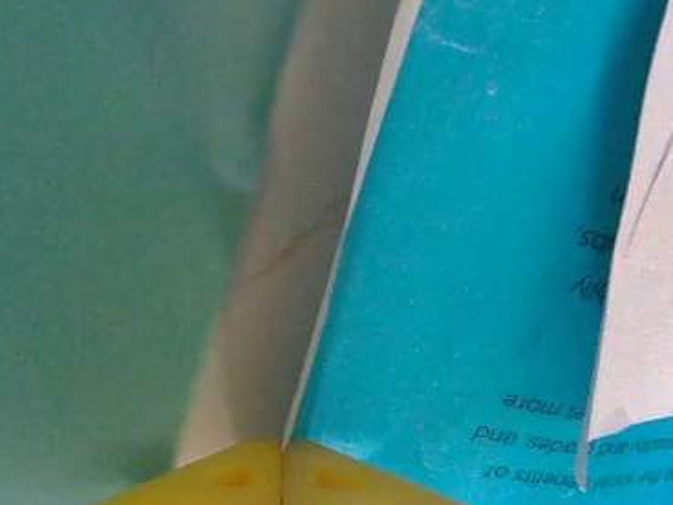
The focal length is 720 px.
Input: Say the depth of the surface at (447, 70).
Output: Somewhere near 81 mm.
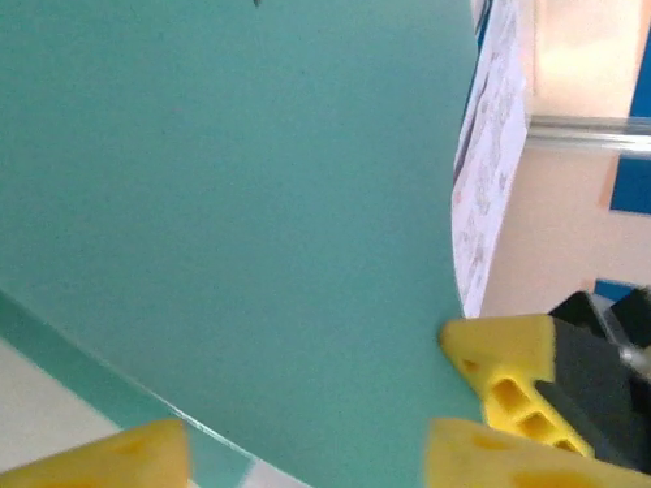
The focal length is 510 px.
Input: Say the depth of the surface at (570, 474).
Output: Somewhere near 72 mm.
